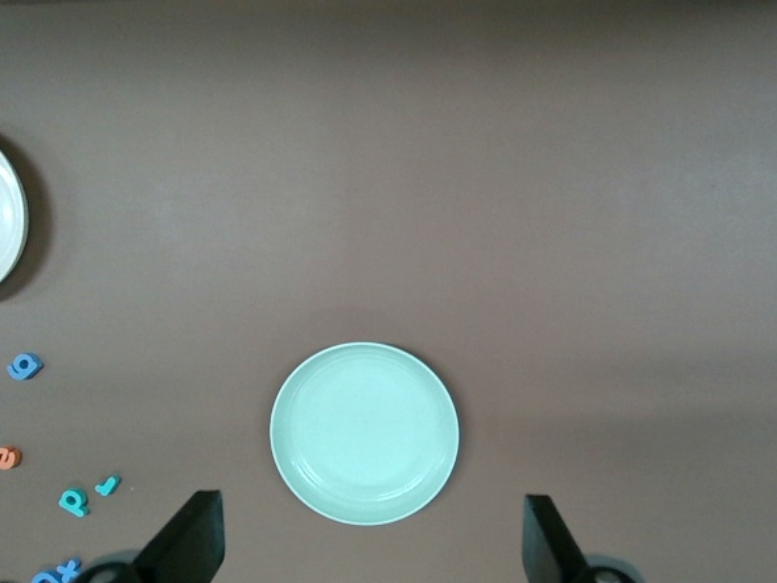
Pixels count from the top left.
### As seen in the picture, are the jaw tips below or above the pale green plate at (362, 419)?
below

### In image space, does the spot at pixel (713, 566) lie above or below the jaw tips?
below

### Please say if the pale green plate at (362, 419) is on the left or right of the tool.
left

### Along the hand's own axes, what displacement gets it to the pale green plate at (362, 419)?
left 3.9 cm, down 9.4 cm, forward 38.4 cm

